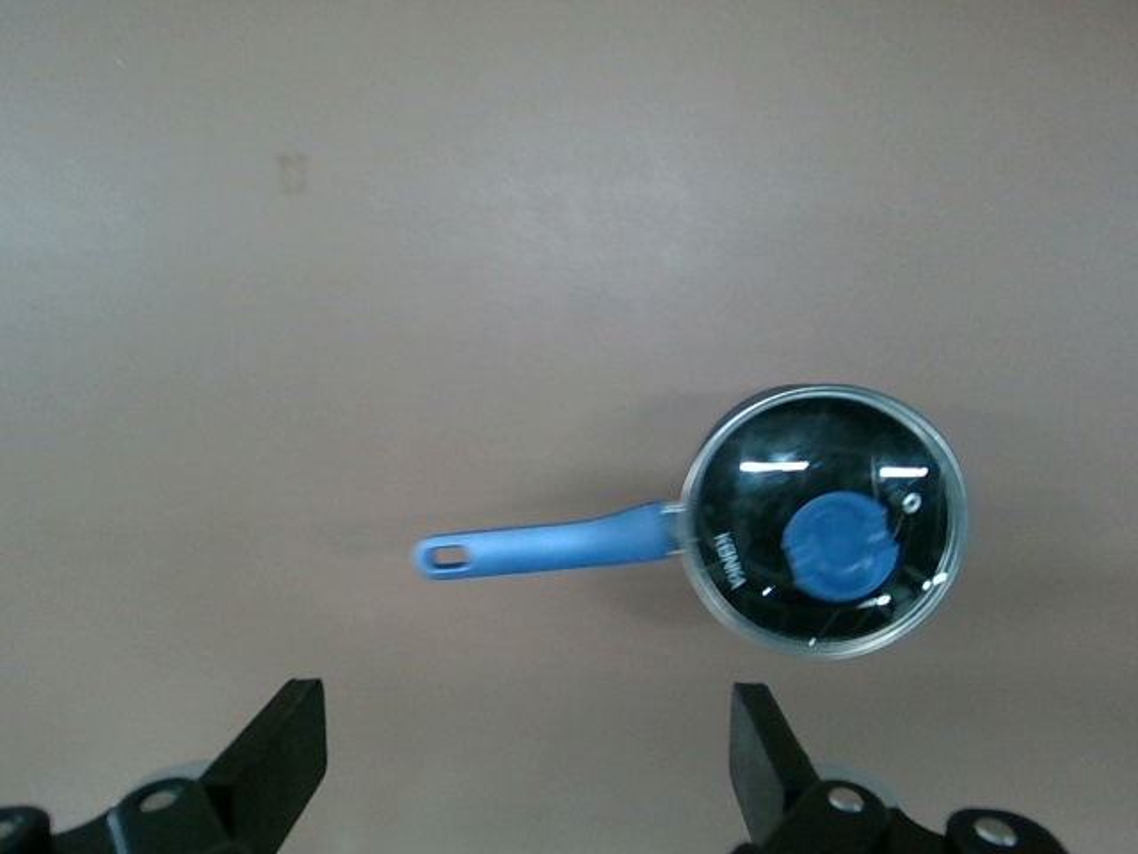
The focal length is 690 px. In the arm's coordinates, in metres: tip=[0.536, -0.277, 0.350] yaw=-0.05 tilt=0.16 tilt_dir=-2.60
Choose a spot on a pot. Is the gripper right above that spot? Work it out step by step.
Pot: pixel (729, 536)
Where the gripper would land: (624, 433)
Error right in the image ~ 0.071 m
Error up in the image ~ -0.049 m
Image right, in the arm's axes = (cos(yaw), sin(yaw)) = (cos(-0.05), sin(-0.05)) = (0.999, -0.050)
Image up, in the arm's axes = (-sin(yaw), cos(yaw)) = (0.050, 0.999)
Move = error right * image right + error up * image up = 0.071 * (0.999, -0.050) + (-0.049) * (0.050, 0.999) = (0.068, -0.053) m
Target = tip + move = (0.536, -0.277) + (0.068, -0.053) = (0.604, -0.330) m
Length of the move = sqrt(0.068**2 + (-0.053)**2) = 0.086 m
Lined up (within 0.02 m)? 0.086 >= 0.02, so no
